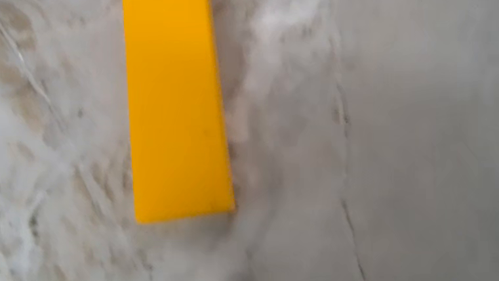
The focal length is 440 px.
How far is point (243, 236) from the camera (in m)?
0.141
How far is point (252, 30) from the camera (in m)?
0.158
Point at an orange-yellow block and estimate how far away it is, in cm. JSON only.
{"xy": [179, 154], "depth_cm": 13.4}
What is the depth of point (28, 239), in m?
0.148
